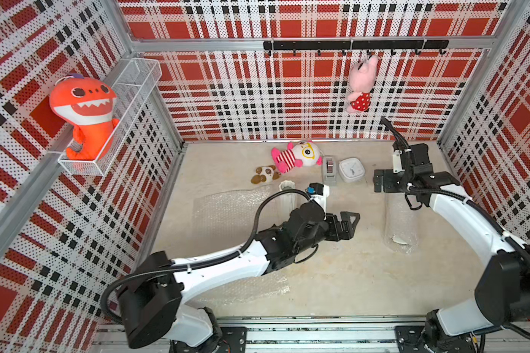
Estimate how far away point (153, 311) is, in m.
0.413
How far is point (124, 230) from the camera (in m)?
0.896
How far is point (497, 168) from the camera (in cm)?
94.0
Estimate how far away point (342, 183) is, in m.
1.111
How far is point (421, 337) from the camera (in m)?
0.747
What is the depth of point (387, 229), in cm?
90.8
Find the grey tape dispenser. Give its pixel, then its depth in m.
(330, 163), 1.090 m
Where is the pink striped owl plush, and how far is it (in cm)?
(305, 153), 109.0 cm
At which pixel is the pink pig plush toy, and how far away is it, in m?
(362, 76), 0.926 m
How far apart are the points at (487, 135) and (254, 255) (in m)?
0.923
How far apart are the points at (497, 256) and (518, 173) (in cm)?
55.7
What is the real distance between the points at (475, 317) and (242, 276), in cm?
45.4
